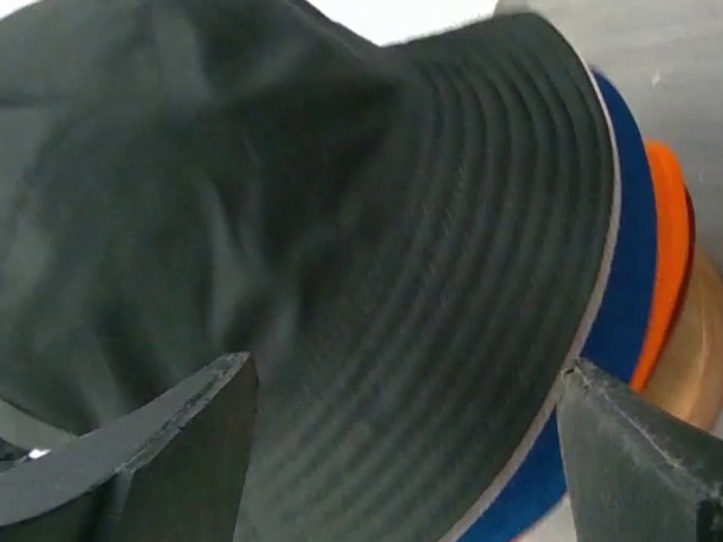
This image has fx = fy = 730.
Estimate how far from the lens the spot at pixel (592, 92) is. Report lengths in mm.
201 millimeters
Can you tell how far the spot at pixel (546, 527) is from the camera (mm)?
382 millimeters
The spot at pixel (634, 504) and the spot at pixel (335, 49): which of them is farther from the lens?
the spot at pixel (335, 49)
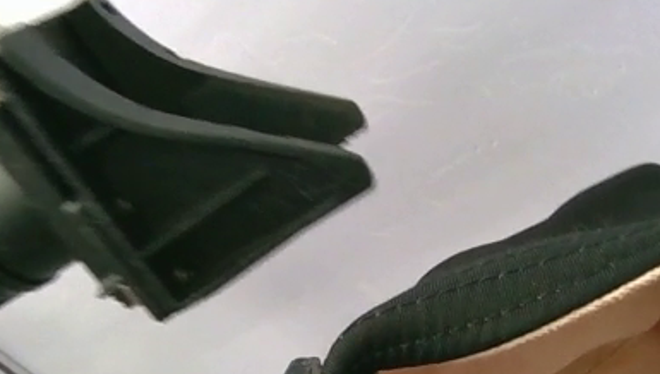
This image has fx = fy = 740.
Estimate how far from the lens the spot at pixel (621, 88) is. Report lengths in mm.
616 millimeters
Can you tell how far the spot at pixel (648, 9) is from the camera (mm)?
584 millimeters
The spot at pixel (312, 60) and the spot at pixel (331, 194): which of them is farther from the lens?
the spot at pixel (312, 60)
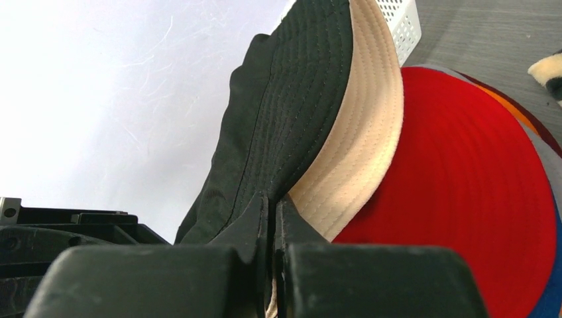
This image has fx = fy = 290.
Estimate how far from the lens the spot at pixel (96, 48) is. Report lengths in mm.
605 millimeters
Can you tell how far the spot at pixel (213, 122) is from the camera (mm)?
792 millimeters
The spot at pixel (187, 179) and the spot at pixel (419, 122): which of them is farther from the lens?
the spot at pixel (187, 179)
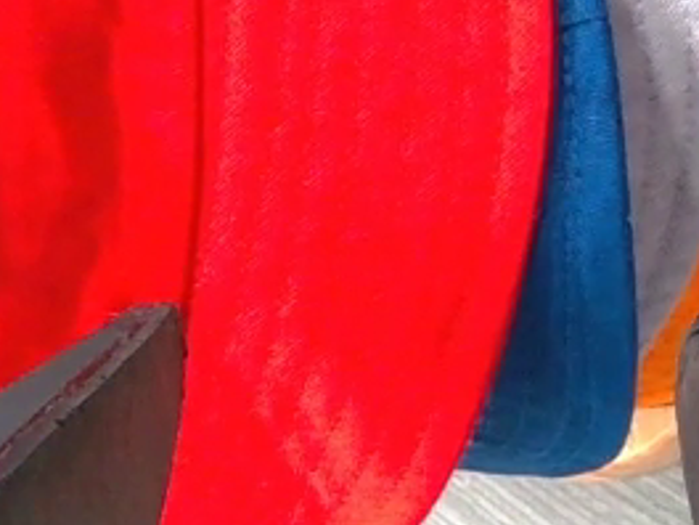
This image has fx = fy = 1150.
Estimate how far from the lens the spot at pixel (684, 518) is. Report lengths in mm.
322 millimeters
Can you tell how far the spot at pixel (520, 17) is from the camera (mm)?
164 millimeters
The spot at pixel (292, 478) and the spot at pixel (133, 375): which of them is farther from the lens?
the spot at pixel (292, 478)
